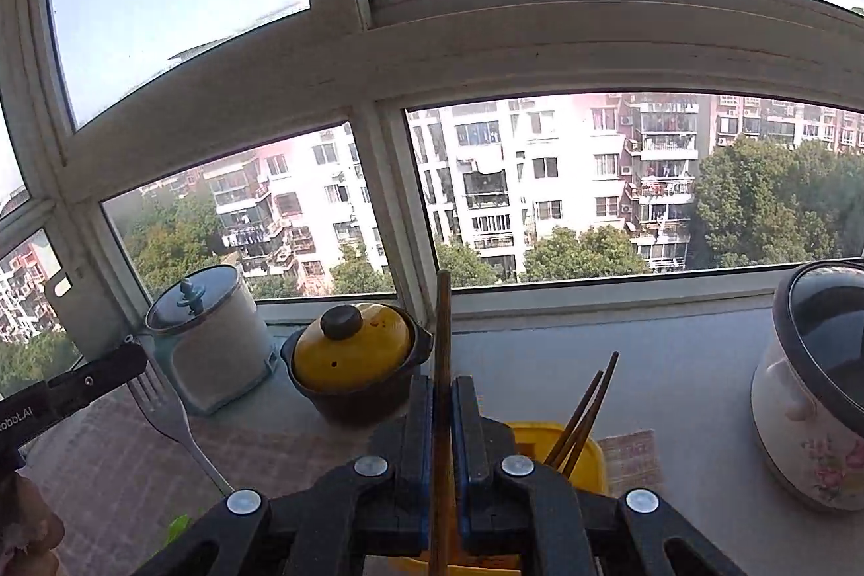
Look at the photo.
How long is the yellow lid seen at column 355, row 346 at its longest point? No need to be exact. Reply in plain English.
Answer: I'd guess 6 inches.
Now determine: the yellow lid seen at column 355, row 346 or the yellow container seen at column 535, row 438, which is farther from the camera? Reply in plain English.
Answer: I'd go with the yellow lid.
